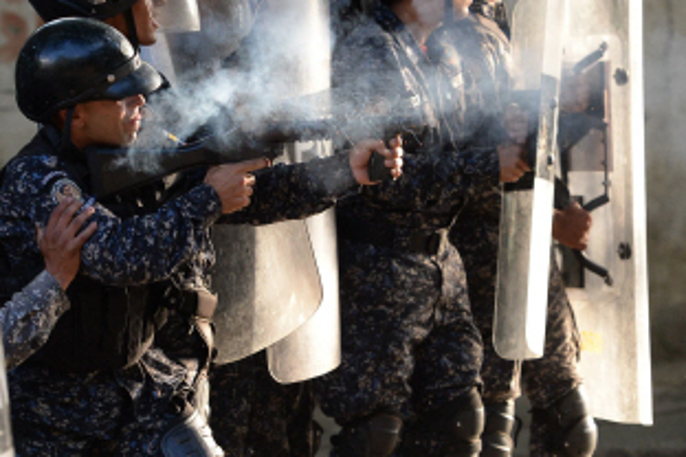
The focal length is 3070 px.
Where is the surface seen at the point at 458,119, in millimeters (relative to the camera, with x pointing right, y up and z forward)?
(316, 298, 8384)

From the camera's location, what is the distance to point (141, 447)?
636 cm

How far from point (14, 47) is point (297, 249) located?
5315mm

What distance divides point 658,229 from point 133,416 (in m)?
7.92

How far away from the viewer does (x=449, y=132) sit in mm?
8268

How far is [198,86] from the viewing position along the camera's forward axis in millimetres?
7818

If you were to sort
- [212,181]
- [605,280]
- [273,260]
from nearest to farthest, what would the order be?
[212,181] → [273,260] → [605,280]

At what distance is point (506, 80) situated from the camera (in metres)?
8.75

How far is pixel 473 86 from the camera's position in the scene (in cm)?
863

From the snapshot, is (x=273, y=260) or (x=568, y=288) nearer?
(x=273, y=260)

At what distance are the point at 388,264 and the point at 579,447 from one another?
1.02 m

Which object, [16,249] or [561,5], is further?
[561,5]

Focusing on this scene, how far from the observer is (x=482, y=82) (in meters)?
8.68

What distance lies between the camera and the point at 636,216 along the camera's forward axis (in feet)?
29.3

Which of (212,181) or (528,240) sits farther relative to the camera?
(528,240)

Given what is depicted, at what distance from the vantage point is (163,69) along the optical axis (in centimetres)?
790

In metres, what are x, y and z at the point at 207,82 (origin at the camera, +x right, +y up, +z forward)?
(-0.35, 0.37, 7.84)

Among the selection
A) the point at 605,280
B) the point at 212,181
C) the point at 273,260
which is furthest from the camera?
the point at 605,280

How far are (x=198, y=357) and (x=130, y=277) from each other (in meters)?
0.83

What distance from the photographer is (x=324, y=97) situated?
784cm

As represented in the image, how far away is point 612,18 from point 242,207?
8.37 feet

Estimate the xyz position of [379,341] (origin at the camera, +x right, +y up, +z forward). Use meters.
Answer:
(0.09, -0.29, 7.91)

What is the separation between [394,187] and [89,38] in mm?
1792
